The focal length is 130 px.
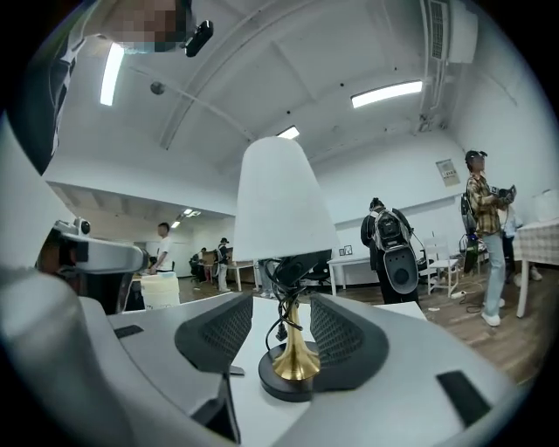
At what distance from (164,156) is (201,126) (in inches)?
41.06

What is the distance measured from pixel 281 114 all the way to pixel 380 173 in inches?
90.91

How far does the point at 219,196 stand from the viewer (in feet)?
10.237

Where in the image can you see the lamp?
[296, 354]

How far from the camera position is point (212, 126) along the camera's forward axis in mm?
2059

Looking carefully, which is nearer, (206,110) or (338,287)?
(206,110)

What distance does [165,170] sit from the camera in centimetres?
210.5

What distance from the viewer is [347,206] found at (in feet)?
8.871

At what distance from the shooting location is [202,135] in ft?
7.264

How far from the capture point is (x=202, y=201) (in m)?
2.724

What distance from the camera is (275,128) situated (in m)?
2.321

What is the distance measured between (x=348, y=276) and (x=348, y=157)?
2.709 metres

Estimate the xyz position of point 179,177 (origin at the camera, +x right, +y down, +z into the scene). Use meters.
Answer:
(-2.162, -1.003, 2.351)

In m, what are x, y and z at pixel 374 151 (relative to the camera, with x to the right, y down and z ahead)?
(2.093, -1.615, 2.338)

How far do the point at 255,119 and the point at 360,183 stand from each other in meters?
2.506

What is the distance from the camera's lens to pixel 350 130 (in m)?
2.266

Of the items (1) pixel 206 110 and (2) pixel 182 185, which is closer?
(1) pixel 206 110

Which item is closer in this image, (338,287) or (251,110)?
(251,110)
